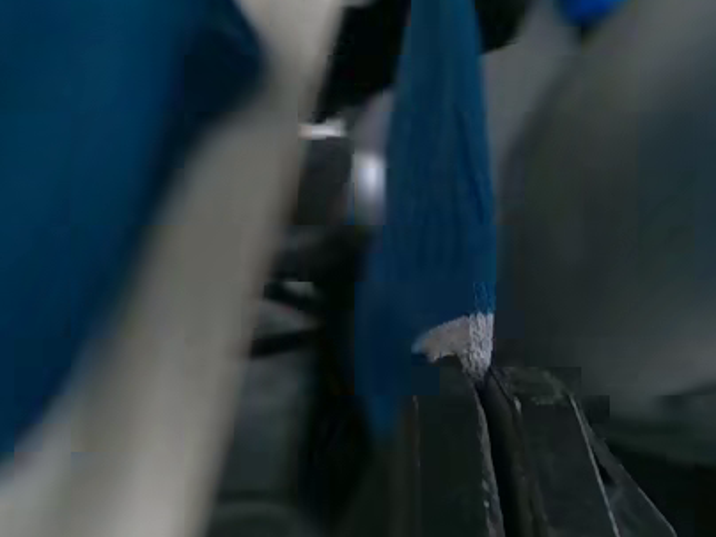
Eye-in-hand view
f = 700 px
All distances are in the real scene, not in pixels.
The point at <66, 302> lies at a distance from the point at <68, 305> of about 0.1 centimetres.
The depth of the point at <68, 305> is 18.8 centimetres.
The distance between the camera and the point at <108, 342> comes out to 19.4 centimetres.
